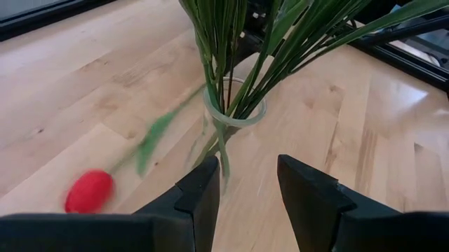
How far forward until the jaws are level with the red tulip at pixel (91, 191)? Round it.
Something like 0.09 m.
I'm aiming for the red tulip at pixel (91, 191): left or right from here?
Hmm, left.
